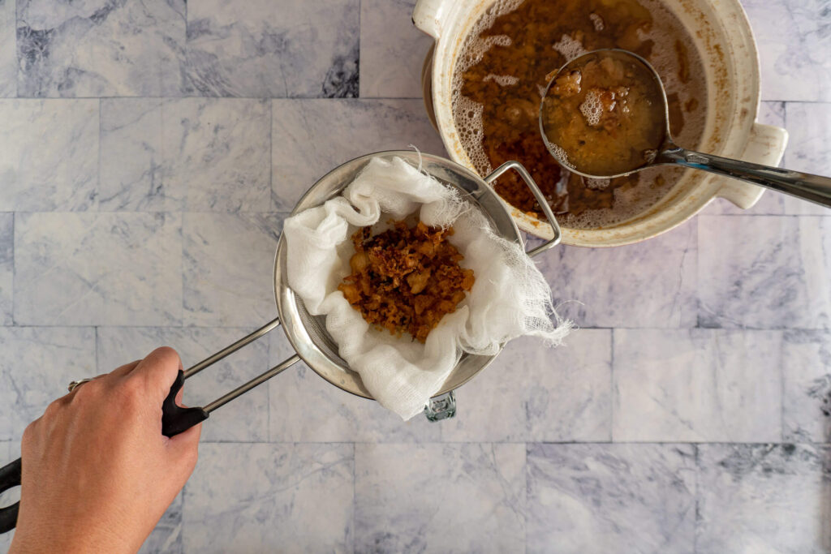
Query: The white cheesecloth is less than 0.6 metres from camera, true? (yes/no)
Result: Yes
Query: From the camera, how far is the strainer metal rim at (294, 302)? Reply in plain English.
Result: Depth: 0.472 metres.
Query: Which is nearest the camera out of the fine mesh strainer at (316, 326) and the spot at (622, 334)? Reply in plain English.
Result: The fine mesh strainer at (316, 326) sits closer.
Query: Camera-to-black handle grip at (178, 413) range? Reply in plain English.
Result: I'd estimate 0.457 metres.
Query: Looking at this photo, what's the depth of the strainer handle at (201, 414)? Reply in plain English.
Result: 0.451 metres, roughly.
